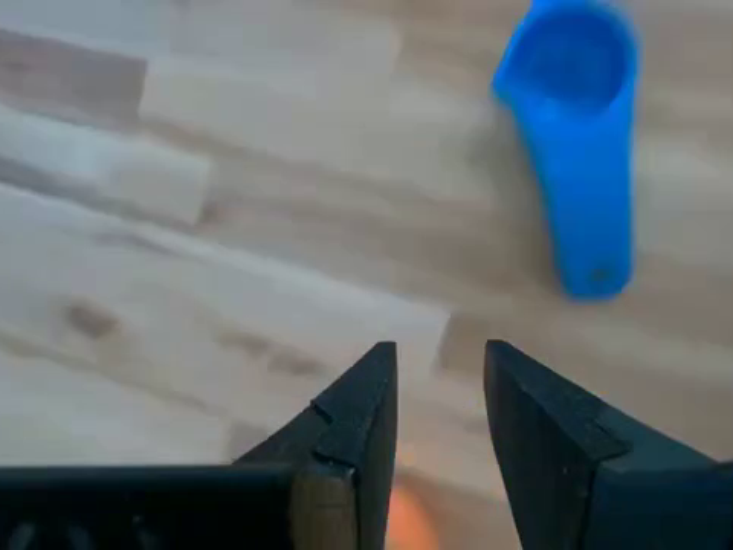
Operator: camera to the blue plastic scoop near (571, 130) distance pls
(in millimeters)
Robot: 208mm.
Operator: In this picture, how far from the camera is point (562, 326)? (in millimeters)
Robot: 235mm.
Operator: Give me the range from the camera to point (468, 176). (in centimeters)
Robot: 24.1cm.
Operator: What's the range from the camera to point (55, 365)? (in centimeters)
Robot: 31.1cm.
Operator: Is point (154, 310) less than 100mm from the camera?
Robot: Nope.
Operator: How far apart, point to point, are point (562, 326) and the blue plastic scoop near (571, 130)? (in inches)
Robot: 3.6in.
